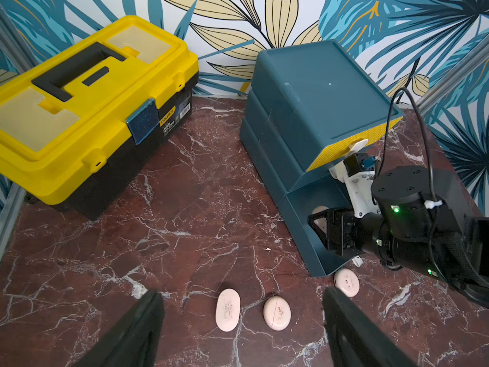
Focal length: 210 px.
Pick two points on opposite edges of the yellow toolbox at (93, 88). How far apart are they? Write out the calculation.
Physical size ~ 34.3 cm
Endpoints: (14, 181), (150, 23)
Apparent size = sqrt((150 - 14)**2 + (181 - 23)**2) = 208 px
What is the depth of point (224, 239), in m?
0.44
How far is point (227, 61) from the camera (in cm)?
56.2
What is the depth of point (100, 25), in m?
0.46
